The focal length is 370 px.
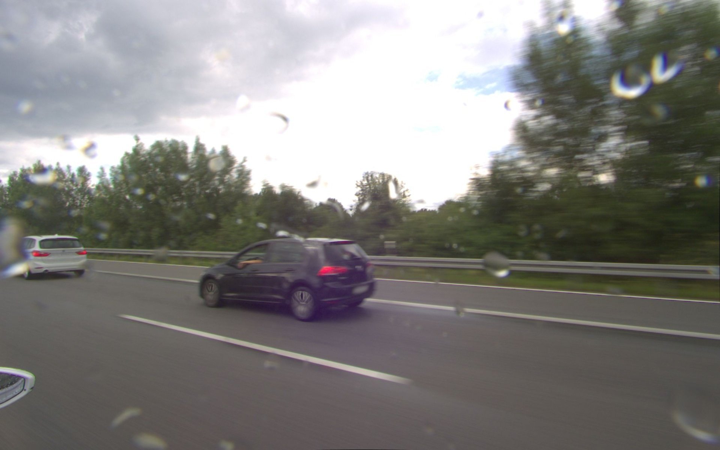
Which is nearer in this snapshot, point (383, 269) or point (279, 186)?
point (383, 269)

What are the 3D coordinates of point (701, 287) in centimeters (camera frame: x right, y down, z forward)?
(1031, 163, 1115)

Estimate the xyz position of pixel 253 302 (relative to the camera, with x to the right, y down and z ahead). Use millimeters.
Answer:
(-2101, 1336, 7218)

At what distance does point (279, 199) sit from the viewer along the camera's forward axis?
21055 millimetres

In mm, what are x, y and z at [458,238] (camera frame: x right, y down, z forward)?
(4104, 251, 15373)

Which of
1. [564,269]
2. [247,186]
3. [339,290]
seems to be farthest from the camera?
[247,186]

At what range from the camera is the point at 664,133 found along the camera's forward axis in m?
9.75

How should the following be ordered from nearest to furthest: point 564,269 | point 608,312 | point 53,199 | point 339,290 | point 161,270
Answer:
1. point 339,290
2. point 608,312
3. point 564,269
4. point 161,270
5. point 53,199

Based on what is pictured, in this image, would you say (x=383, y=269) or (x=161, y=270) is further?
(x=161, y=270)

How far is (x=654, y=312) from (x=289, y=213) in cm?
1716

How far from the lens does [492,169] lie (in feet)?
53.4

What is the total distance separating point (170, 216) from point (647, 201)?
27.0m

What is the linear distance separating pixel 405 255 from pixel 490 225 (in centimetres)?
381

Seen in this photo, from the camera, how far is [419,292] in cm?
979

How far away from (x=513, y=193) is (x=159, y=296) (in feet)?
43.3

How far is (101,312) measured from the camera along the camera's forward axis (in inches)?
299

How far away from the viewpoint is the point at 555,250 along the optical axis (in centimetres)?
1346

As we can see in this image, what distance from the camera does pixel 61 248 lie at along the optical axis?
13.3m

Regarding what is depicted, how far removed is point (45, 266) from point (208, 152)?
18.5 meters

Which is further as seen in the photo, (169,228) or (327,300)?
(169,228)

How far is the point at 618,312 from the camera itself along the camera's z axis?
23.3 ft

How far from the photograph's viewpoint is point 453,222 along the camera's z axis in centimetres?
1644

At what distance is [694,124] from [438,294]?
834 centimetres
